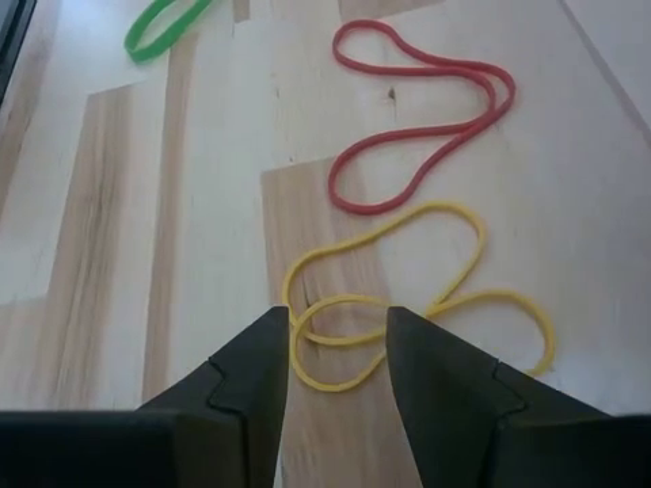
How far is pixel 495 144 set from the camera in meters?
0.161

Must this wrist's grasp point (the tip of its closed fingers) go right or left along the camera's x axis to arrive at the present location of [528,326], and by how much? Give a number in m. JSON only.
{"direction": "right", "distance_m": 0.054}

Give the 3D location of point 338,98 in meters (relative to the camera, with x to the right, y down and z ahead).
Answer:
(0.005, -0.061, 0.185)

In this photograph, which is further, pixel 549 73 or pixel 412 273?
pixel 549 73

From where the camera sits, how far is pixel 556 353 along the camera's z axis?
125mm

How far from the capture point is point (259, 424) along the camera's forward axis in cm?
6.7

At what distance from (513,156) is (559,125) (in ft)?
0.069

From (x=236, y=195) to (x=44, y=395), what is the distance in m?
0.097

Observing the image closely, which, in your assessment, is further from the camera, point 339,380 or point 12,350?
point 12,350

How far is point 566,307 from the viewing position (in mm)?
130

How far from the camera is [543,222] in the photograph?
14.4cm

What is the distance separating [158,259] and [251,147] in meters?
0.059

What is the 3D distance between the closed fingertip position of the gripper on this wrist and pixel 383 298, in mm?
34

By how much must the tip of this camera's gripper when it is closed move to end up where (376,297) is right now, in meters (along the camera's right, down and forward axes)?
(0.012, -0.002, 0.031)

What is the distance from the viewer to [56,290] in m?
0.162

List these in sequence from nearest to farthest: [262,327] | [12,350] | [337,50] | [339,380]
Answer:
[262,327]
[339,380]
[12,350]
[337,50]

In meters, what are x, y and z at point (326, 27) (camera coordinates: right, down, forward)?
(0.000, -0.102, 0.208)

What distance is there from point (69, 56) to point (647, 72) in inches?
10.67

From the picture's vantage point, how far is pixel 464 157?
0.526 feet

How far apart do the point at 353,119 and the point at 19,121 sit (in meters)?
0.174

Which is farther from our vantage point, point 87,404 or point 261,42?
point 261,42

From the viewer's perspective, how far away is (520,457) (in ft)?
0.182

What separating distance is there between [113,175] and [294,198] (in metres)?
0.085

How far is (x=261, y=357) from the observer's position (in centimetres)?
7.6

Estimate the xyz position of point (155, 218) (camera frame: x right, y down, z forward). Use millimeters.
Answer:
(-68, -10, 171)

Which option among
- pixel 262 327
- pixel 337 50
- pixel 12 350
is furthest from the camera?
pixel 337 50

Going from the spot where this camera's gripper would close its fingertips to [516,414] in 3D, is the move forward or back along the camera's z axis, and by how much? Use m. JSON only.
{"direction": "back", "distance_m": 0.050}
